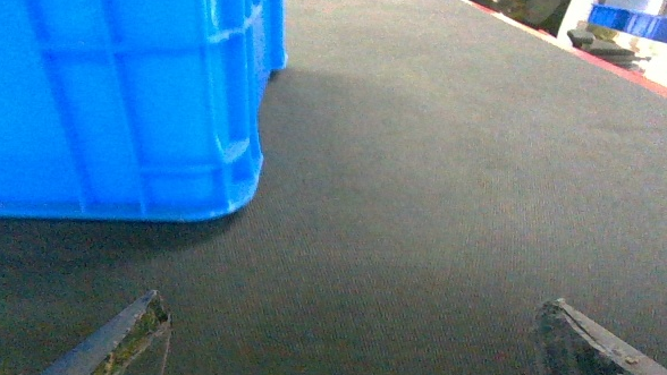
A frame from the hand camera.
- TCP advance needed to reach the blue crate at (x=101, y=60): 110 mm
- the blue crate at (x=101, y=60) left-right relation to gripper: left
